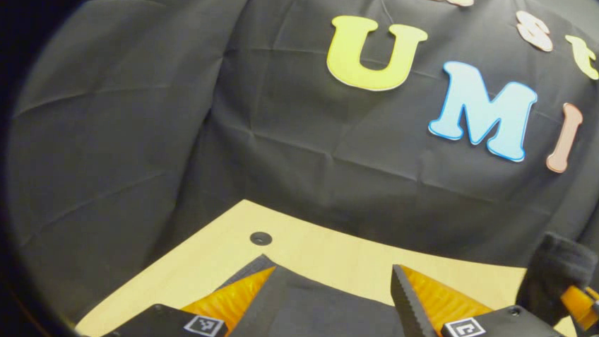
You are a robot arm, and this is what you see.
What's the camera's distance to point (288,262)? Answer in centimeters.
I'd estimate 47.4 centimeters.

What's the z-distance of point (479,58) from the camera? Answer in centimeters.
I'd estimate 48.5 centimeters.

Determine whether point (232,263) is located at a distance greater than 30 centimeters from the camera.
yes

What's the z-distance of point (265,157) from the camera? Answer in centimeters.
Roughly 91.2 centimeters.

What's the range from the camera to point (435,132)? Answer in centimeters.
It's about 60.5 centimeters away.

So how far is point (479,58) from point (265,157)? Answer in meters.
My estimate is 0.925 meters.

